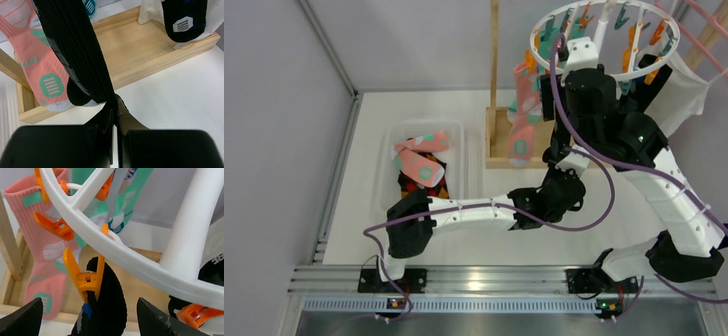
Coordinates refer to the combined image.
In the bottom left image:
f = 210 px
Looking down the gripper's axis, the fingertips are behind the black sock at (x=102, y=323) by 22 millimetres.
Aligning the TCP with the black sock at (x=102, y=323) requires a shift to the right.
